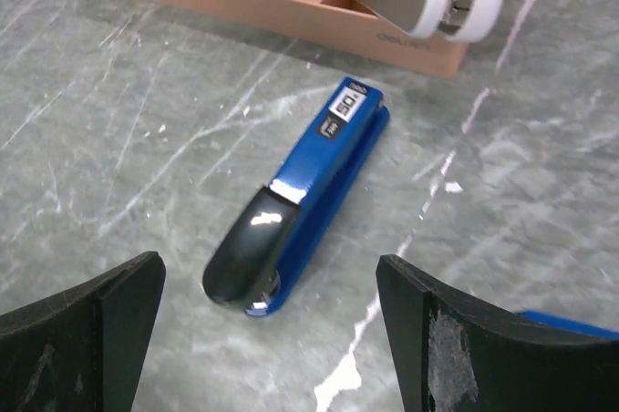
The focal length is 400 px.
### If the gripper moves 4 cm in the direction it points, is it still short of the blue stapler located at column 262, row 255, or not? Yes or no?
No.

### Exercise: find the lateral displacement from the fingertips to the blue stapler located at column 262, row 255.
0.5 cm to the left.

